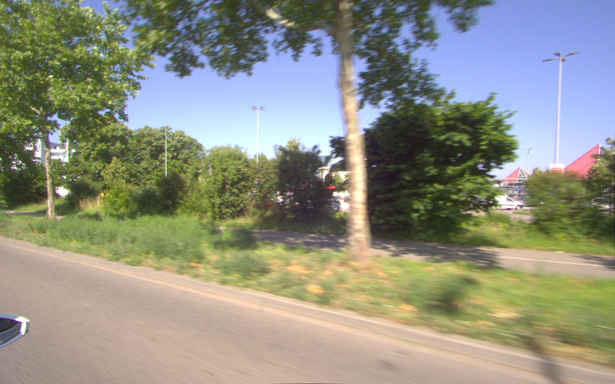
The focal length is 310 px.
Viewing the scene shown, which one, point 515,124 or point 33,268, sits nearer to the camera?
point 33,268

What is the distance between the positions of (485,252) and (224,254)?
7056mm

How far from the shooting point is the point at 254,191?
17258 mm

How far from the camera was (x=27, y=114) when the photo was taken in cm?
1167

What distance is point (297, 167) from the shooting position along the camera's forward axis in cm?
1507

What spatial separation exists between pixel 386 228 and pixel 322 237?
2.38 meters

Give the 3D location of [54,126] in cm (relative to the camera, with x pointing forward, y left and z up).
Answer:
(1398, 1127, 304)

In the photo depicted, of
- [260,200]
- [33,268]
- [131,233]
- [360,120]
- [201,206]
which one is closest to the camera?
[360,120]

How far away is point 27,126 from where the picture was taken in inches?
454

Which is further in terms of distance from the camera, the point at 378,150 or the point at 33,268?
the point at 378,150

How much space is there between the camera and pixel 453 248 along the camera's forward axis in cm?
951

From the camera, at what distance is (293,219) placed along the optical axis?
16548mm

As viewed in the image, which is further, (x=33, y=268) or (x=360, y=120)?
(x=33, y=268)

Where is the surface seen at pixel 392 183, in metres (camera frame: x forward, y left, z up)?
(12.17, -3.27, 0.52)

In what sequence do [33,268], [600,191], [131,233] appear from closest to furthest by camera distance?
[33,268], [131,233], [600,191]

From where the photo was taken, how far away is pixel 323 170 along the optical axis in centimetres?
1570

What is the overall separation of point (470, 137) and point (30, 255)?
12901mm

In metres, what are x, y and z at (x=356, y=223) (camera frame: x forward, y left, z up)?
(5.86, -0.90, -0.45)

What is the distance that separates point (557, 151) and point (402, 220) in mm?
22393

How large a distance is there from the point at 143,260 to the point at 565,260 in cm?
995

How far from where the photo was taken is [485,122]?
1047cm

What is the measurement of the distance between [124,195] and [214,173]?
41.8 ft

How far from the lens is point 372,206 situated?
39.2 ft
